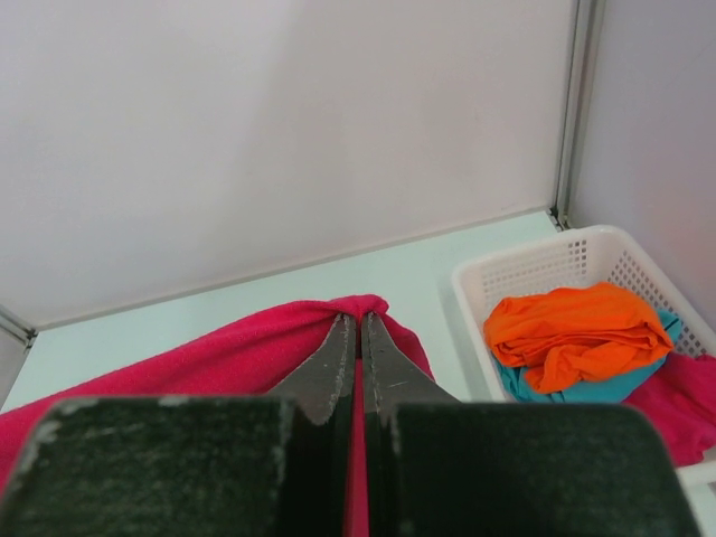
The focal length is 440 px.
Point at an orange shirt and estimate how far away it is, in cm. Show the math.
Position in the image: (593, 335)
Edge pixels: (494, 353), (655, 315)
Size in pixels = √((655 − 494)² + (353 − 315)²) = 165 px
Real size ≈ 19.1 cm
Depth = focal length × real size ÷ size in pixels = 440 × 19.1 ÷ 165 = 50.9 cm
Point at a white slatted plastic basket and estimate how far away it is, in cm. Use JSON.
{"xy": [577, 257], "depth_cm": 66.8}
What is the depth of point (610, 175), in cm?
65.9
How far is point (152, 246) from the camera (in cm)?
83.7
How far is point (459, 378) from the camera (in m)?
0.65
